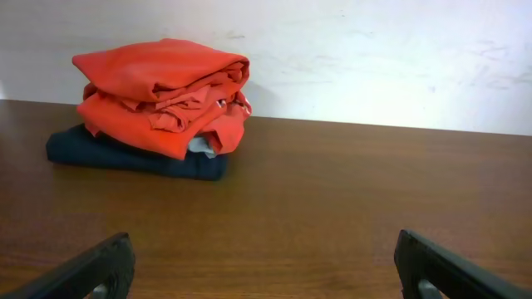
(1) The navy garment near (x=75, y=149), left of the hand or right of it?
Solution: left
(2) Measure the sideways offset of the cloth near (x=163, y=96) from the jaws. In millimeters, please.
Solution: 131 millimeters to the left
(3) How far forward along the gripper's axis does the cloth near (x=163, y=96) sit relative to the gripper's fingertips (millimeters)?
Solution: 267 millimeters
